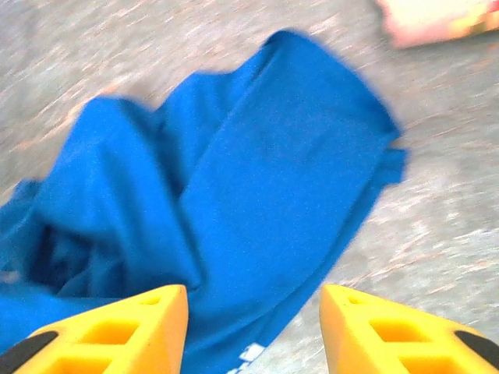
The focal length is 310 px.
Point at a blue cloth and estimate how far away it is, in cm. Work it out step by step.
Pixel: (257, 172)
Edge pixels: (74, 125), (295, 313)
Apparent span = sqrt((295 - 74)^2 + (313 - 125)^2) = 290 px
True span: about 26.9 cm
Depth = focal length * true span / apparent span = 310 * 26.9 / 290 = 28.8 cm
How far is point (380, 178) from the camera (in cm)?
24.0
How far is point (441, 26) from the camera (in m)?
0.243
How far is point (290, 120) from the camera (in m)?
0.271
